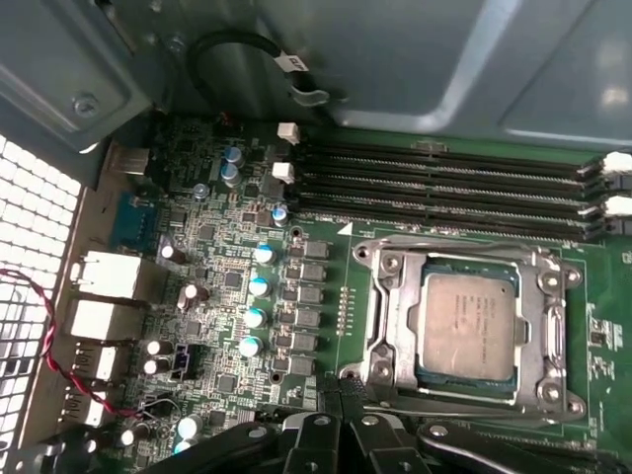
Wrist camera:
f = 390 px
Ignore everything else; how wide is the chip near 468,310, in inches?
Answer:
1.6in
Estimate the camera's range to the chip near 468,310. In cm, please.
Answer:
16.6cm
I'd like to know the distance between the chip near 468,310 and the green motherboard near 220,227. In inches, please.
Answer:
4.7in
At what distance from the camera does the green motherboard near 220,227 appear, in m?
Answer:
0.188m
